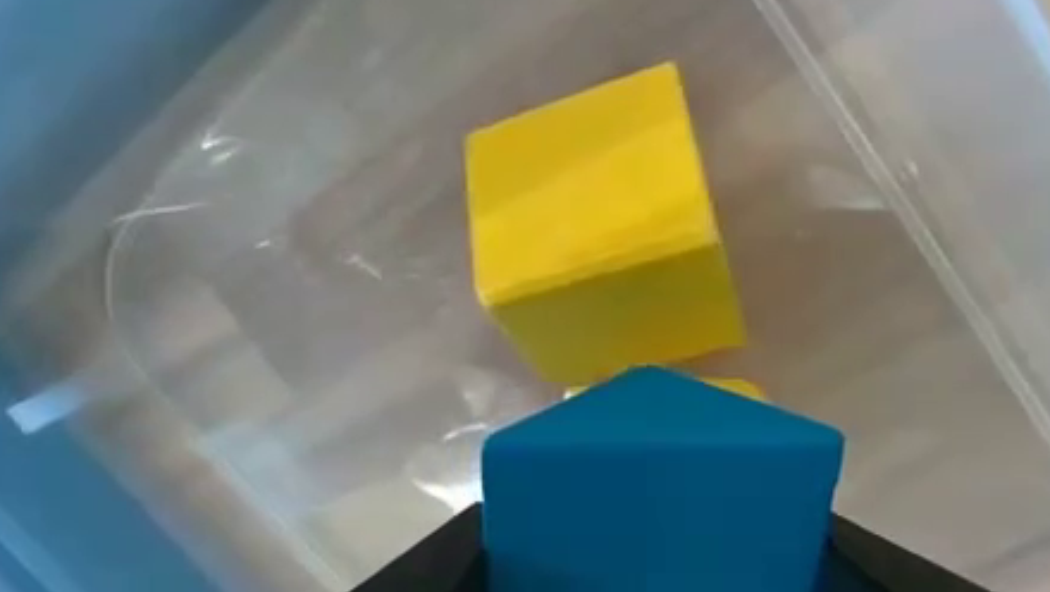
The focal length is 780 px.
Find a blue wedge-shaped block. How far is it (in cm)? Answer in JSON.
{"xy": [662, 483], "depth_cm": 8.2}
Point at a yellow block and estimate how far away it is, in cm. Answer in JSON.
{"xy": [604, 287], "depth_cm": 9.3}
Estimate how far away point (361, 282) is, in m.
0.122
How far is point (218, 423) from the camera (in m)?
0.135
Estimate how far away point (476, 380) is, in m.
0.125
